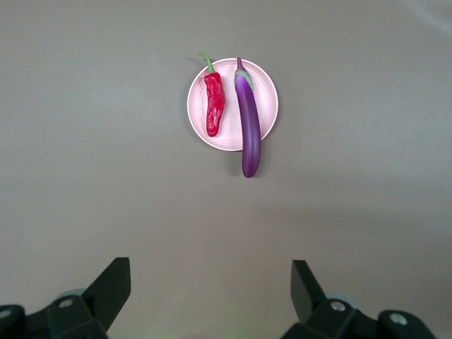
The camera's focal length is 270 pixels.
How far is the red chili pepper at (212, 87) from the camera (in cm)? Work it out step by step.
Real span ~ 15.3 cm
Edges: (210, 59), (217, 132)
Span in pixels = sqrt((217 - 210)**2 + (132 - 59)**2) = 73 px
Depth = focal length * real span / span in pixels = 270 * 15.3 / 73 = 56.6 cm
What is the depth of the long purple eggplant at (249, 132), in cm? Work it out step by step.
Real span ~ 22.7 cm
Edges: (243, 67), (253, 175)
Span in pixels = sqrt((253 - 243)**2 + (175 - 67)**2) = 108 px
Depth = focal length * real span / span in pixels = 270 * 22.7 / 108 = 56.8 cm
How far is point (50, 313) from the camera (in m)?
0.10
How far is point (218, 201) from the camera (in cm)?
64.8
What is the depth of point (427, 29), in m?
0.58
